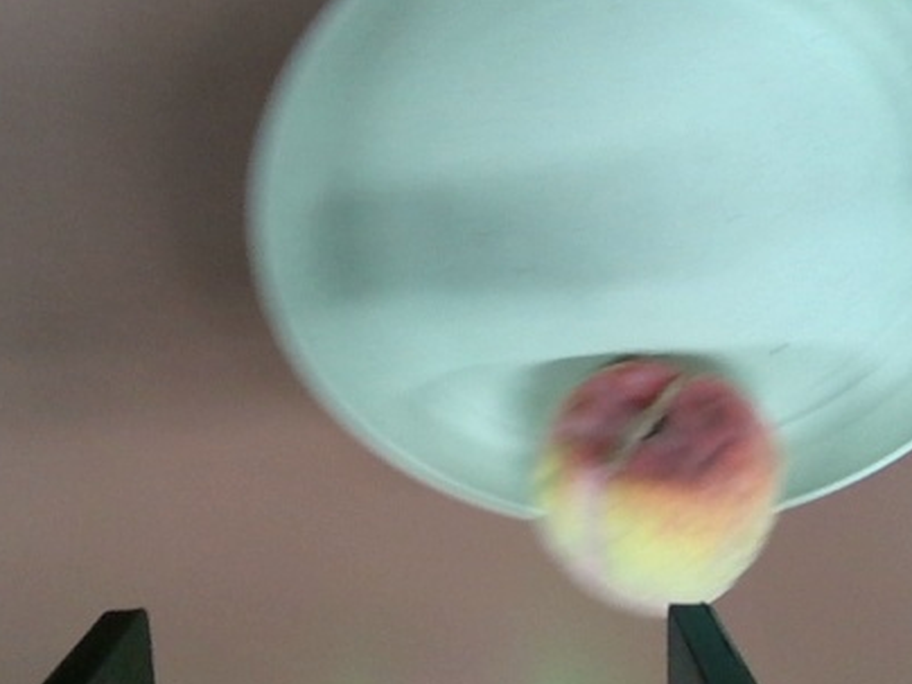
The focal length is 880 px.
**What's the grasp width for the pinkish-tan fruit? No need to be exact.**
My estimate is 7cm.

